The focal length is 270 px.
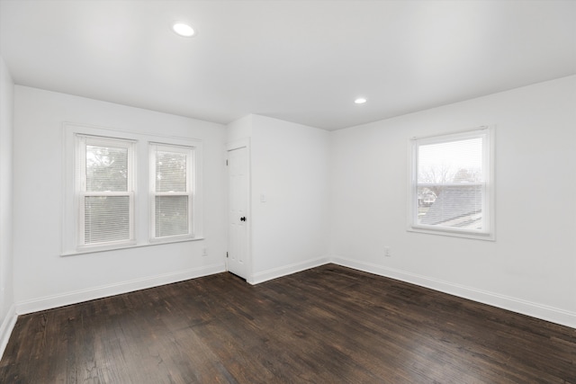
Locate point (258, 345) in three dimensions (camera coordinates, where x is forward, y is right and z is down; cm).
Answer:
(238, -26, 136)

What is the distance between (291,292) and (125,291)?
86.9 inches

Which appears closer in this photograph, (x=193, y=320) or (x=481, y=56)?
(x=481, y=56)

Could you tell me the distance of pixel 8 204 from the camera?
8.73 ft

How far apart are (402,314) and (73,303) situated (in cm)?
384

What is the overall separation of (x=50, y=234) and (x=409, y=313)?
418cm

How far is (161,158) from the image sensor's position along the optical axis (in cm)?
396

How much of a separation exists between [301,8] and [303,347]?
2613 mm

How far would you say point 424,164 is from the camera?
154 inches

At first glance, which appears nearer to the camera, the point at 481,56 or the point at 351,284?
the point at 481,56

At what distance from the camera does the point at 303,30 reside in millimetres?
1940

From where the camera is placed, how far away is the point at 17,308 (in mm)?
2910

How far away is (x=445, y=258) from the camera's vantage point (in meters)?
3.62

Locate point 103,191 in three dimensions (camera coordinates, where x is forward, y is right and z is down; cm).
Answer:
(348, -238, -1)

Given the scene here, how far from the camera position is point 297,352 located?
2.29m

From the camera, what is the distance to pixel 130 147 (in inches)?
145

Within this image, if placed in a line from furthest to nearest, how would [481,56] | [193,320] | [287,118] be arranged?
[287,118]
[193,320]
[481,56]

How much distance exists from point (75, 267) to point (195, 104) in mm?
2495

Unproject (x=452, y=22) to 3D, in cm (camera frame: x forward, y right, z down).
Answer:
(186, 113, -117)

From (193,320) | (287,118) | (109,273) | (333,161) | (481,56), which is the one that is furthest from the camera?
(333,161)

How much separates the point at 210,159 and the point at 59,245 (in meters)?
2.21

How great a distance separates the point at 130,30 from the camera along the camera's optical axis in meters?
1.93

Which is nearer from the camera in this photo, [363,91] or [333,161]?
[363,91]
